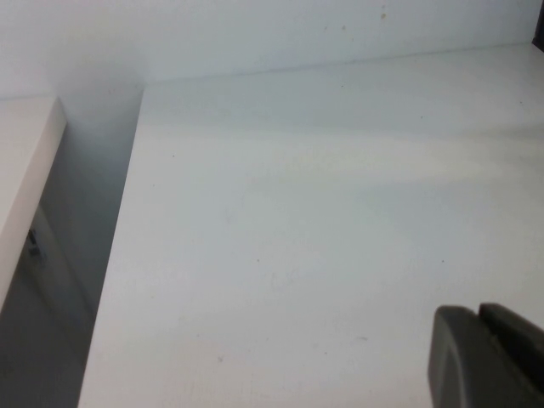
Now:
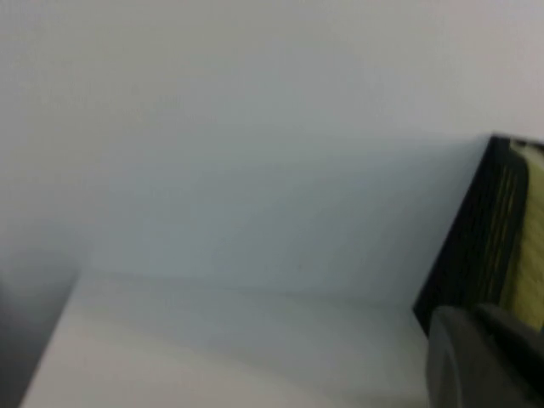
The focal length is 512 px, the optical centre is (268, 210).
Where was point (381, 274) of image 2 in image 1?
[488, 3]
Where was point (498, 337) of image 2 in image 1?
on the gripper
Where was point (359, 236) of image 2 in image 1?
out of view
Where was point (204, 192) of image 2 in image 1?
out of view
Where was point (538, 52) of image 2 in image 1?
out of view
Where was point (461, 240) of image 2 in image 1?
out of view
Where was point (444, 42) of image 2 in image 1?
out of view
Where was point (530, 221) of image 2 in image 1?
out of view
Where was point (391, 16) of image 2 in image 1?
out of view
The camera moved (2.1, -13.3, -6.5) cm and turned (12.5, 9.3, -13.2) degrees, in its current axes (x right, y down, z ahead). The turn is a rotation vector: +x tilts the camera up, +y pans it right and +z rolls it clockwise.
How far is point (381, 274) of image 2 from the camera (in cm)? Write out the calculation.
Same point in image 1: (488, 3)
Lens distortion: small
Corrected for the turn = (488, 3) rotated by (-12.5, -9.3, 13.2) degrees = (412, 171)
Shift in y = 171 - 274 = -103 px
Pixels from centre = 171 - 210 = -39 px
Depth = (focal length * move down - pixels from centre * move ahead) / shift = (512 * (-13.3) - (-39) * (-6.5)) / (-103) = (-6809.6 - 253.5) / (-103) = -7063.1 / (-103) = 68.6 cm
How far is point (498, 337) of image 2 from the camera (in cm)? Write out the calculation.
Same point in image 1: it moves with the camera, so can't triangulate
Depth by eye: about 9.4 cm
